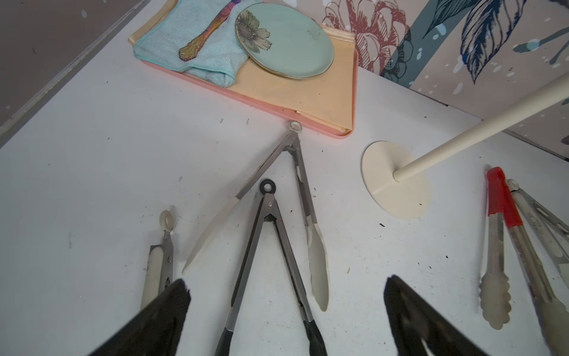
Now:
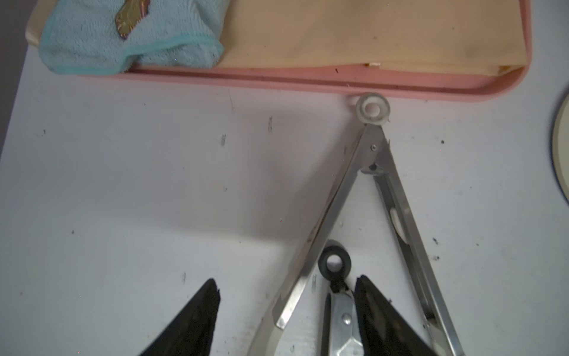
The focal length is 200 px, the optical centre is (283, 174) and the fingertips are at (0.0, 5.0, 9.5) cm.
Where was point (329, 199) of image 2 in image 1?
[270, 155]
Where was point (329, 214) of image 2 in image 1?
[269, 159]
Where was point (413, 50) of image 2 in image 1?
[314, 112]
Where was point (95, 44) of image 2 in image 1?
[166, 55]
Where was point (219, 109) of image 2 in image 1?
[223, 107]
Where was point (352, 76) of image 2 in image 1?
[289, 113]
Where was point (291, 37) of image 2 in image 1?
[265, 90]
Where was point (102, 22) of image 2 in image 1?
[172, 48]
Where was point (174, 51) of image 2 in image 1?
[210, 73]
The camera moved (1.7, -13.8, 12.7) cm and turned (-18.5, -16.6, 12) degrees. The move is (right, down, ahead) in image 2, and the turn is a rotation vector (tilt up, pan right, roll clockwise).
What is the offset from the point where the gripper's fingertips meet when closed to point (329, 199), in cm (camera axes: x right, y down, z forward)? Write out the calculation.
Same point in image 1: (270, 155)
Lens distortion: small
With the camera's turn undone = (270, 155) rotated by (18.5, 16.6, -12) degrees = (319, 81)
Disparity in y = 81 - 199 = -118 px
Pixels from centre = 81 - 174 = -93 px
Depth = (focal length * move down - pixels from centre * move ahead) / disparity = (200 * (-13.8) - (-93) * 12.7) / (-118) = (-2760 - (-1181.1)) / (-118) = -1578.9 / (-118) = 13.4 cm
Right of the camera = (x - centre x) * depth / focal length = (329 - 283) * 13.4 / 200 = 3.1 cm
Down from the camera = (y - centre y) * depth / focal length = (199 - 174) * 13.4 / 200 = 1.7 cm
From the fingertips = (right, down, depth) - fingertips = (3.1, 1.7, 13.4) - (0.0, 5.0, 9.5) = (3.1, -3.3, 3.9) cm
Would the fingertips close on that exact spot? no
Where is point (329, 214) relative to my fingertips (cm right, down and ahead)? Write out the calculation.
Same point in image 1: (269, 159)
Lens distortion: small
With the camera's turn undone = (269, 159) rotated by (18.5, 16.6, -12) degrees = (319, 86)
Disparity in y = 86 - 214 = -128 px
Pixels from centre = 86 - 174 = -88 px
Depth = (focal length * move down - pixels from centre * move ahead) / disparity = (200 * (-13.8) - (-88) * 12.7) / (-128) = (-2760 - (-1117.6)) / (-128) = -1642.4 / (-128) = 12.8 cm
Right of the camera ~ 3.0 cm
Down from the camera ~ 2.4 cm
From the fingertips = (right, down, depth) - fingertips = (3.0, 2.4, 12.8) - (0.0, 5.0, 9.5) = (3.0, -2.6, 3.3) cm
Would the fingertips close on that exact spot? no
